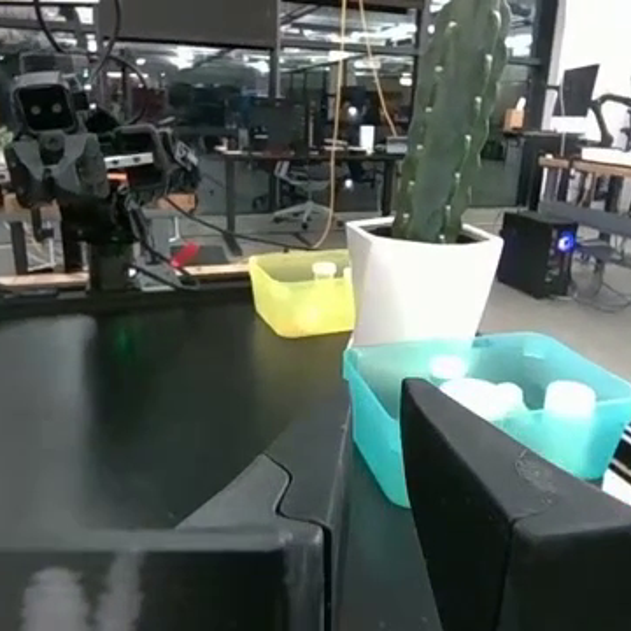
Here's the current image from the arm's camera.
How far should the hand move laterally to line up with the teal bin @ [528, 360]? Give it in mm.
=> Looks like 153 mm to the right.
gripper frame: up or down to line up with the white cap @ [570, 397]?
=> It's down.
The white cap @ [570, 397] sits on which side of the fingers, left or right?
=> Right, I think.
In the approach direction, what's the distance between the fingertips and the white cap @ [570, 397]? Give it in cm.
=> 24.3 cm in the pointing direction.
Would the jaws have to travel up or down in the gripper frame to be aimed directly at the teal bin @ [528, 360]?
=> Move down.
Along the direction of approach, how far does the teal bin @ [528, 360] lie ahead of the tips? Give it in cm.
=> I'd say 33.3 cm.
